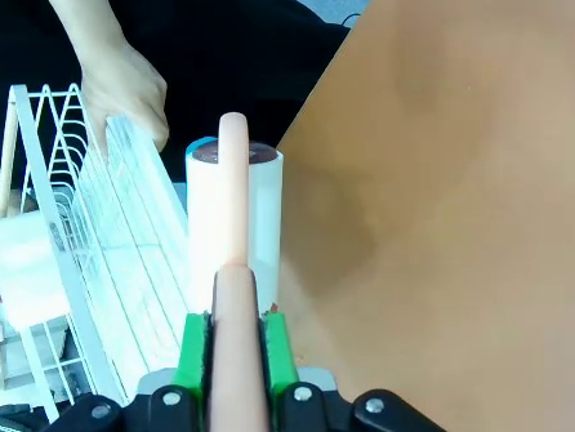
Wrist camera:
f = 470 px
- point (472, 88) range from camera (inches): 16.0
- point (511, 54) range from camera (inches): 14.6
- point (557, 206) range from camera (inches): 14.2
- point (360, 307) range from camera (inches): 21.6
